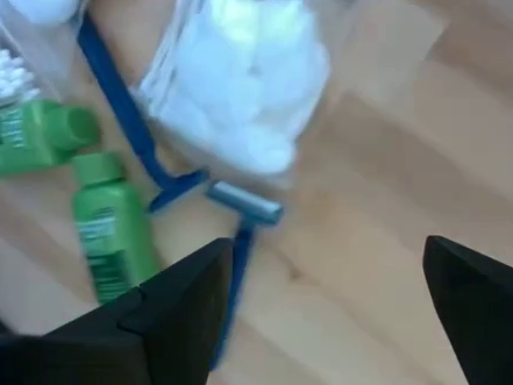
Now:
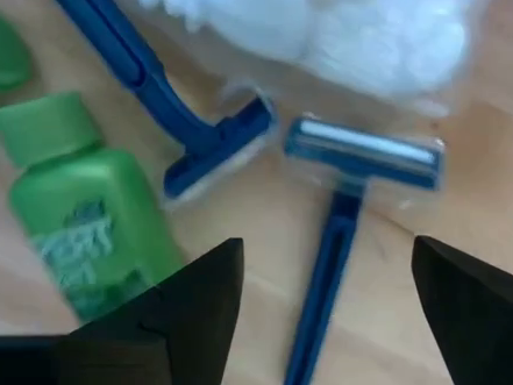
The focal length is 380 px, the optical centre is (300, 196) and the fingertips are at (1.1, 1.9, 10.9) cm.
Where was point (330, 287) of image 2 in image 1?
[235, 285]
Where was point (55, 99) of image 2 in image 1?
[104, 154]
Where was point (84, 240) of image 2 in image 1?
[100, 227]
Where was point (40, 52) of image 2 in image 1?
[103, 131]
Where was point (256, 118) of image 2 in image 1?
[195, 177]
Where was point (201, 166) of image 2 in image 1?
[166, 198]
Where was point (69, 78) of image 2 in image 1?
[114, 145]
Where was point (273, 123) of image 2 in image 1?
[203, 181]
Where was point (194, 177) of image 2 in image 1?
[162, 203]
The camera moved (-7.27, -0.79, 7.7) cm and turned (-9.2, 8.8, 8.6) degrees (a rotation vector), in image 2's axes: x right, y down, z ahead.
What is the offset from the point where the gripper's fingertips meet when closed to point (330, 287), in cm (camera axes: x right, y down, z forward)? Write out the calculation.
Same point in image 1: (235, 285)
Lens distortion: small
With the camera's turn undone = (235, 285) rotated by (9.2, -8.8, -8.6) degrees = (185, 238)
Parallax in x = 185 - 330 = -145 px
Pixels from centre = 185 - 300 = -115 px
Depth = (focal length × move right - pixels from centre × move ahead) / parallax = (380 × (-7.27) - (-115) × 7.7) / (-145) = (-2762.6 - (-885.5)) / (-145) = -1877.1 / (-145) = 12.9 cm
Right of the camera = (x - centre x) × depth / focal length = (330 - 300) × 12.9 / 380 = 1.0 cm
Down from the camera = (y - centre y) × depth / focal length = (287 - 196) × 12.9 / 380 = 3.1 cm
From the fingertips = (right, down, depth) - fingertips = (1.0, 3.1, 12.9) - (1.1, 1.9, 10.9) = (-0.1, 1.2, 2.0) cm
If I closed now, would that point be between the fingertips? no
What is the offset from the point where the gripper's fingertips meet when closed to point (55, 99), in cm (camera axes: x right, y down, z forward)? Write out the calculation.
Same point in image 1: (104, 154)
Lens distortion: small
With the camera's turn undone = (104, 154) rotated by (9.2, -8.8, -8.6) degrees = (7, 122)
Parallax in x = 7 - 55 = -48 px
Pixels from centre = 7 - 300 = -293 px
Depth = (focal length × move right - pixels from centre × move ahead) / parallax = (380 × (-7.27) - (-293) × 7.7) / (-48) = (-2762.6 - (-2256.1)) / (-48) = -506.5 / (-48) = 10.6 cm
Right of the camera = (x - centre x) × depth / focal length = (55 - 300) × 10.6 / 380 = -6.8 cm
Down from the camera = (y - centre y) × depth / focal length = (99 - 196) × 10.6 / 380 = -2.7 cm
From the fingertips = (right, down, depth) - fingertips = (-6.8, -2.7, 10.6) - (1.1, 1.9, 10.9) = (-7.9, -4.6, -0.3) cm
If I closed now, would that point be between the fingertips? no
